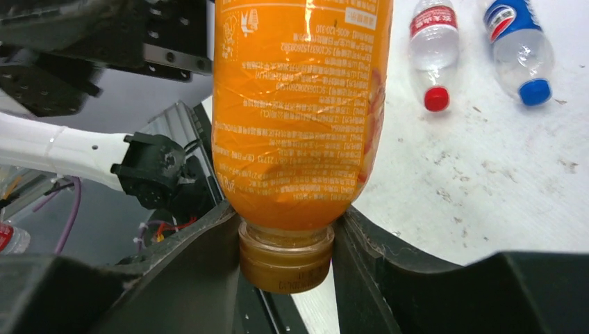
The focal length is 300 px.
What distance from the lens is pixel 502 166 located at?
0.360m

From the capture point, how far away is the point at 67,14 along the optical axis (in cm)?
12.1

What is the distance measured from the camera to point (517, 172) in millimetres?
351

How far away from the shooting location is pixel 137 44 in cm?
15.2

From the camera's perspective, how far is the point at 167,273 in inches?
2.40

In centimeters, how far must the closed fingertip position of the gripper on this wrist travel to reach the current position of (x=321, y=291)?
25.2

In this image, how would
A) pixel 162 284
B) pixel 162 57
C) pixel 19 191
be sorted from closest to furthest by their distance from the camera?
pixel 162 284 < pixel 162 57 < pixel 19 191

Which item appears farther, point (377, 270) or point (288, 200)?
point (288, 200)

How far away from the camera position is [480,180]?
361mm

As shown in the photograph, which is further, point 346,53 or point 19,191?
point 19,191

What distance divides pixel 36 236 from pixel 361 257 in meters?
0.779

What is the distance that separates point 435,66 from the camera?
0.459m

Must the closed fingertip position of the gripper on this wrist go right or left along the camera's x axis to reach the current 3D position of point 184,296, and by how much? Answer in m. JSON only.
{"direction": "left", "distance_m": 0.020}

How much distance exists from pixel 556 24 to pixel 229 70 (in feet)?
1.852

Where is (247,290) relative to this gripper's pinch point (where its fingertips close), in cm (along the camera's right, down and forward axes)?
(-5.5, 14.2, 24.1)

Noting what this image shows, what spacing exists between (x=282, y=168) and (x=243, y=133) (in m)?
0.016

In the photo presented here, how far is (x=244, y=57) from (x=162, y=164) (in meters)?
0.345

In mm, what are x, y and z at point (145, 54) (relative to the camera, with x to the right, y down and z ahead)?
(-77, -59, 158)

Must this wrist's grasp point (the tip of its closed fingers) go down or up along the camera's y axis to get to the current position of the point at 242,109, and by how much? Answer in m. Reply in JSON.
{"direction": "up", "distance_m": 0.035}

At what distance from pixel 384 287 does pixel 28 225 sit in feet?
2.768

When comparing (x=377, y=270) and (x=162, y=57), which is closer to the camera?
(x=377, y=270)

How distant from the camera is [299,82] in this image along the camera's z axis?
85 millimetres

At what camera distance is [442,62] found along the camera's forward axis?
45.4 cm

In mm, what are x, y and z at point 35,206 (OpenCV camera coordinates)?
(-586, 90, 678)

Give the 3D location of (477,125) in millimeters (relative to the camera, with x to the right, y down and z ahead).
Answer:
(248, -55, 400)

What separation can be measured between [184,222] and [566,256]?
0.498 m

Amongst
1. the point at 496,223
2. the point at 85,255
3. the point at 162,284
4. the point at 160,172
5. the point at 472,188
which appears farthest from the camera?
the point at 85,255
